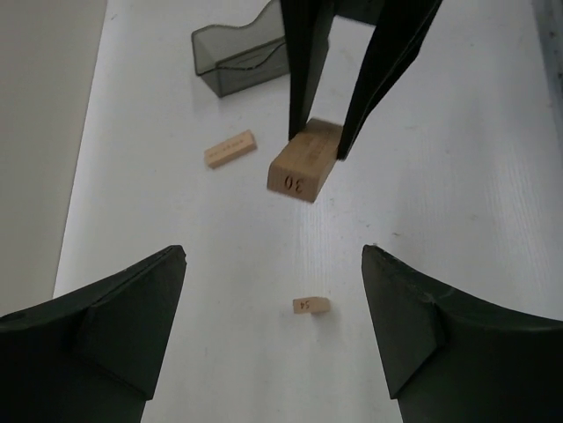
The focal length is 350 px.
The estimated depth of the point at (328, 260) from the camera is 42.2 centimeters.
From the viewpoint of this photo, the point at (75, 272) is 52.4 centimeters away.
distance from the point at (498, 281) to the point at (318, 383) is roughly 22.7 centimeters
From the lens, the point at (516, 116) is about 40.2 centimeters away.
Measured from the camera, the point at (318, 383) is 39.0 centimeters away.
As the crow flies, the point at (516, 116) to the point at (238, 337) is 42.7 centimeters.
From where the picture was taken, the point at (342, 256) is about 41.8 centimeters away.
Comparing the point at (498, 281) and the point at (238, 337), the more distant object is the point at (238, 337).
